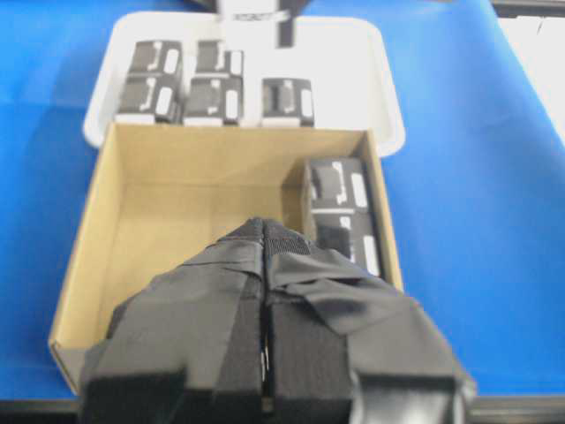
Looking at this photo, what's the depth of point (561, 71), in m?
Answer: 0.696 meters
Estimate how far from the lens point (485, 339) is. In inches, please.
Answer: 15.5 inches
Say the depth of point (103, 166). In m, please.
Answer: 0.408 meters
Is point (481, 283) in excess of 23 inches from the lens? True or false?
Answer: false
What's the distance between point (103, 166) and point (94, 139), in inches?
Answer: 3.7 inches
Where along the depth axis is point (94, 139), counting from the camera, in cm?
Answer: 49.0 centimeters
